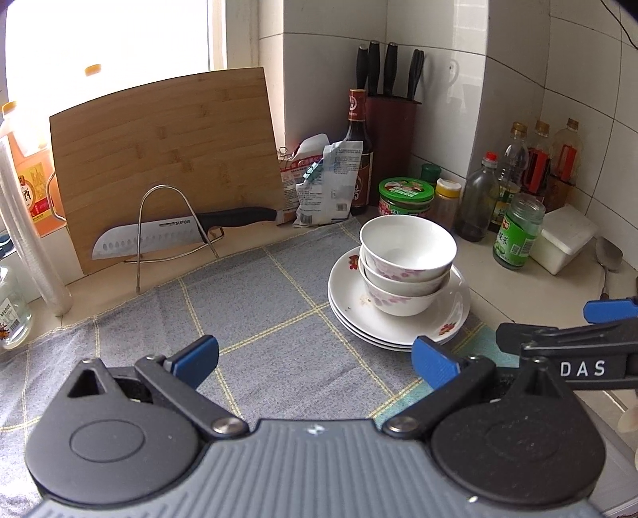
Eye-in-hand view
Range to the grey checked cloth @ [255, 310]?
390 mm
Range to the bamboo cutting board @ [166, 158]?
382 mm
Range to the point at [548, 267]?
454 mm
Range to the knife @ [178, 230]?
412 mm
